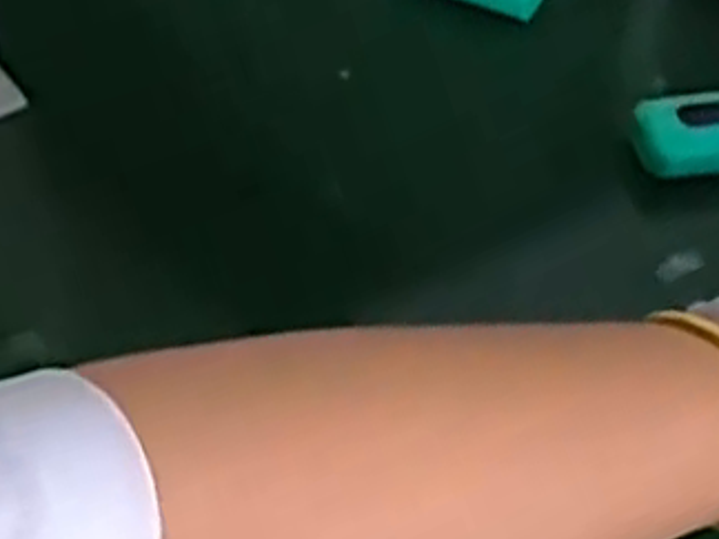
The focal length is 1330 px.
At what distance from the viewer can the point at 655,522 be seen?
1.022ft

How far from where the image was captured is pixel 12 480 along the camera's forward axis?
0.719 feet

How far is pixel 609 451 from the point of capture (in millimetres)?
293

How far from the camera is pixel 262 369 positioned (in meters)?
0.257

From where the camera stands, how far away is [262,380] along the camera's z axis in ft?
0.834

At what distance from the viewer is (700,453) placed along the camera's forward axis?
307mm

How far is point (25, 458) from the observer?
22.2 cm

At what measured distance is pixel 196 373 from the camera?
253 millimetres
